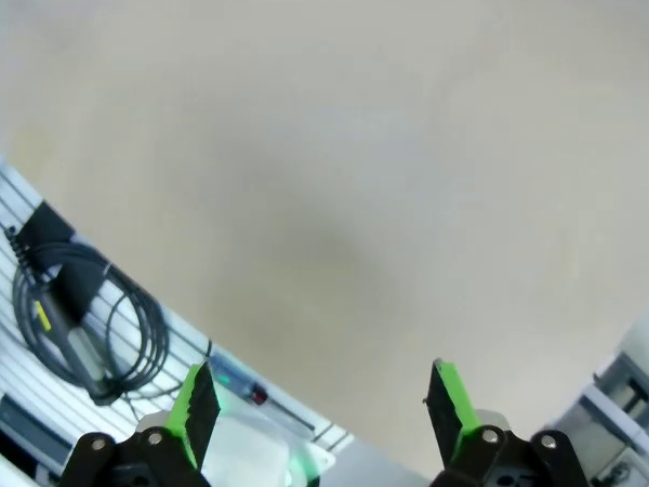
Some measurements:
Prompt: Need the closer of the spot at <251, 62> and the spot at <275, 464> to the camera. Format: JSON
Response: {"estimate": "spot at <251, 62>"}

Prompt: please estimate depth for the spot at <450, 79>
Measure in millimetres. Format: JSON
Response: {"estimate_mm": 281}

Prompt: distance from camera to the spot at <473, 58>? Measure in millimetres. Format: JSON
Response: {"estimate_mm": 278}

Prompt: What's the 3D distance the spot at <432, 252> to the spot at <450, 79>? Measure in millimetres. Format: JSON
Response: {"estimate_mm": 141}

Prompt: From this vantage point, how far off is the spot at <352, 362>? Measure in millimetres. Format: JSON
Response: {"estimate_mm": 332}

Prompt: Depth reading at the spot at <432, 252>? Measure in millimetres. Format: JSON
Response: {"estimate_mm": 314}

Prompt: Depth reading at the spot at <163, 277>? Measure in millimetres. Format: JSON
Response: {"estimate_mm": 297}

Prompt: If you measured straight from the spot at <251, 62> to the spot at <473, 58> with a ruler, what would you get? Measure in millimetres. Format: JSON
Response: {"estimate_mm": 174}

